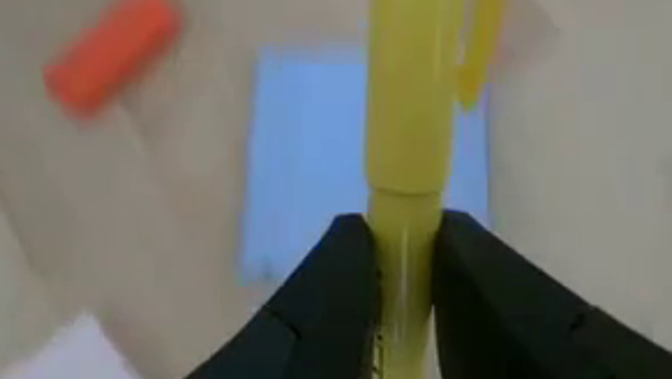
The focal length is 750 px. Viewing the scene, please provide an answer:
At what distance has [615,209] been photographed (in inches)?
9.29

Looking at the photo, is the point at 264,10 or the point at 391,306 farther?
the point at 264,10

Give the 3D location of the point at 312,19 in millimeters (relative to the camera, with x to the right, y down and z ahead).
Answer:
(-8, -59, 254)

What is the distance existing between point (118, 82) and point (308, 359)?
0.202m

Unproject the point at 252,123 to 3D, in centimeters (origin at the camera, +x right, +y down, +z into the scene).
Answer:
(-2.7, -2.2, 24.3)

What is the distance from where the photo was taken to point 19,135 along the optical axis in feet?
0.817

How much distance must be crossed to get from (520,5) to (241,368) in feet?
0.708

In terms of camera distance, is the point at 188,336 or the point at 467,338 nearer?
the point at 467,338

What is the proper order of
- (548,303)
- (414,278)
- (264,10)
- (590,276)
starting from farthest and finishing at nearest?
(264,10), (590,276), (414,278), (548,303)

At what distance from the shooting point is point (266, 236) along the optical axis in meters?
0.235

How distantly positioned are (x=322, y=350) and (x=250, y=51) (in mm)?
197

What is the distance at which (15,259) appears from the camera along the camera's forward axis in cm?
24.0

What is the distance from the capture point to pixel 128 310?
0.235 m

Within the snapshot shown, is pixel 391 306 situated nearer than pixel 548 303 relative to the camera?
No

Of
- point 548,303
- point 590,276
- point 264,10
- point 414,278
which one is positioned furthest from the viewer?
point 264,10

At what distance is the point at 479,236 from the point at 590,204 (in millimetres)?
152

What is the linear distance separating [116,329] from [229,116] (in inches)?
2.98

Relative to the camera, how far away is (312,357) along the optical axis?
0.218 feet

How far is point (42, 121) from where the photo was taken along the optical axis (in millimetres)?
250

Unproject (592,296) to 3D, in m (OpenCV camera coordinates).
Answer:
(0.077, 0.032, 0.231)

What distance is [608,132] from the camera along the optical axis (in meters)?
0.241

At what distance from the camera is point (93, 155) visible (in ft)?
0.808

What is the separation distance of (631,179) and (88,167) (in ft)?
0.575
